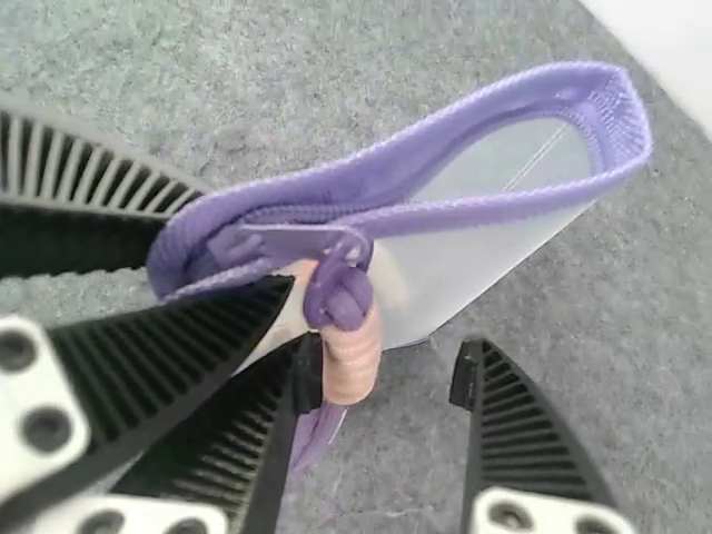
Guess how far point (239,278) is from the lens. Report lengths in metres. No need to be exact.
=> roughly 0.11 metres
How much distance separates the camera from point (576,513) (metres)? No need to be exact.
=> roughly 0.08 metres
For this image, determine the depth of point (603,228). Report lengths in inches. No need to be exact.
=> roughly 14 inches
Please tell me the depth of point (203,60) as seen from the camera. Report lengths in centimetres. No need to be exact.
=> roughly 32 centimetres
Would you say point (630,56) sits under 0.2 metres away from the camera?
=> no
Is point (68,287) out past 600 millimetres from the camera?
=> no
